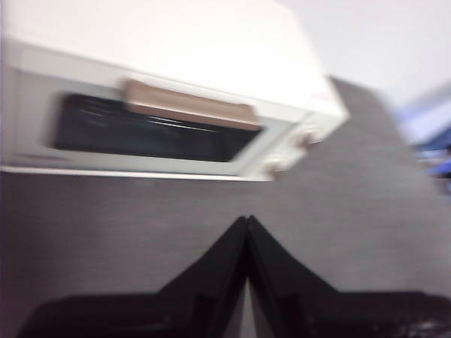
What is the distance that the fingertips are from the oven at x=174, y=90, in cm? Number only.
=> 20.1
